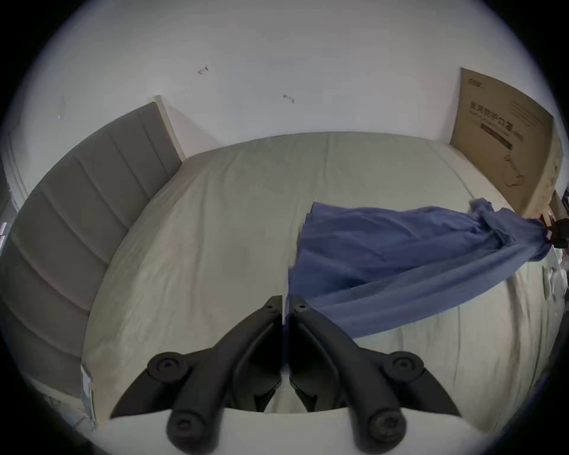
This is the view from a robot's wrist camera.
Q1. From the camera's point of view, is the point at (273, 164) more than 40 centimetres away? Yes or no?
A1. Yes.

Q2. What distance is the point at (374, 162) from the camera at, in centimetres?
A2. In camera coordinates, the point at (374, 162) has a depth of 43.1 centimetres.

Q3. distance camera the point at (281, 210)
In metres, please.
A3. The point at (281, 210) sits 0.341 metres from the camera.

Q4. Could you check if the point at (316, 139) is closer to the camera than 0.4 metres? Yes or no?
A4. No.

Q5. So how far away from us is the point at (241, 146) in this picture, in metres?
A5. The point at (241, 146) sits 0.655 metres from the camera.

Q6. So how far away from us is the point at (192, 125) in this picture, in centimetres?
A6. The distance between the lens and the point at (192, 125) is 62.9 centimetres.

